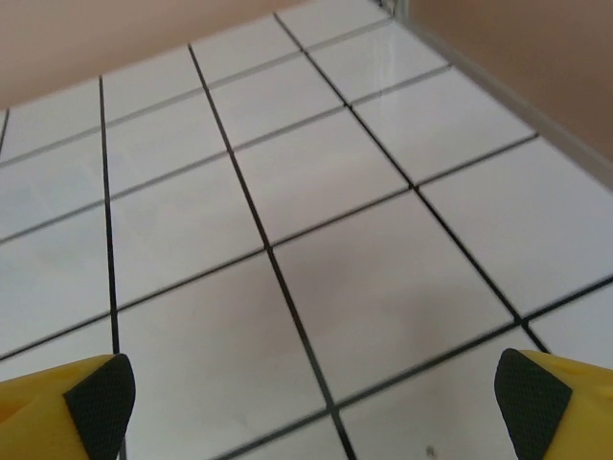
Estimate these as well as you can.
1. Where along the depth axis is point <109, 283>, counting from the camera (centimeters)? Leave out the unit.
23.9
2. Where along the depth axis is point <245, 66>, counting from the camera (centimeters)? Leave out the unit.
36.4
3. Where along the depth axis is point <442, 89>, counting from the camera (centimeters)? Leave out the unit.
29.5
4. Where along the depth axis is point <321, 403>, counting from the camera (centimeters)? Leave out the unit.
17.6
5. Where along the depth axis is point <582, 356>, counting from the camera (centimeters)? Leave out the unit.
16.9
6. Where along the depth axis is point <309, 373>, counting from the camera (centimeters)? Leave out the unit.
18.5
